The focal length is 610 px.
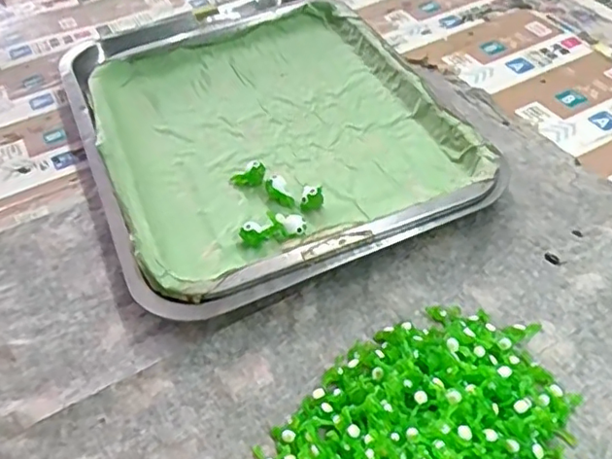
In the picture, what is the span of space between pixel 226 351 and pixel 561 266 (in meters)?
0.21

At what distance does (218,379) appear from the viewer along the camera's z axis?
0.34m

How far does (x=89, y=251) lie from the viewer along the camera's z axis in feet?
1.37

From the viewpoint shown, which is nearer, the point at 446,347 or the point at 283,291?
the point at 446,347

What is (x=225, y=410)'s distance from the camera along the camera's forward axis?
333 millimetres

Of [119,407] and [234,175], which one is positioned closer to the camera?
[119,407]

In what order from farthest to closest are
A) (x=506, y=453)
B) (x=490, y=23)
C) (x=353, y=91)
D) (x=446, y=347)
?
(x=490, y=23) > (x=353, y=91) > (x=446, y=347) > (x=506, y=453)

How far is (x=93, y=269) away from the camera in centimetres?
40.6

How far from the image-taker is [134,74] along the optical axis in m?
0.54

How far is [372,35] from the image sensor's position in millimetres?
526

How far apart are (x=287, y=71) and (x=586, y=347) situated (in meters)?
0.33

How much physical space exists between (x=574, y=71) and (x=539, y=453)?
1.164ft

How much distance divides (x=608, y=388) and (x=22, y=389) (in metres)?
0.32

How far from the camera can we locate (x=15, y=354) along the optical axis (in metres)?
0.36

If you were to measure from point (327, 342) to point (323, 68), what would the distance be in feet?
0.89

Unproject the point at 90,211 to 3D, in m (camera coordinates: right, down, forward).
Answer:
(-0.155, -0.013, 0.441)

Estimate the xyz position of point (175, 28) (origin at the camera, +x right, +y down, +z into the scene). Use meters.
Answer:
(-0.123, -0.189, 0.576)

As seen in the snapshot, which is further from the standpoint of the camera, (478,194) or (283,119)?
(283,119)

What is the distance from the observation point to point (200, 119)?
1.635 ft

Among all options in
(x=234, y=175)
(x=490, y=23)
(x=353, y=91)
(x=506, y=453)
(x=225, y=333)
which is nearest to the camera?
(x=506, y=453)

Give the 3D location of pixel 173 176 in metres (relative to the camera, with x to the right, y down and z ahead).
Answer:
(-0.095, -0.038, 0.440)

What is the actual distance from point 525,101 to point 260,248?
0.26 m

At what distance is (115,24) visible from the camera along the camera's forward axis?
0.63 metres
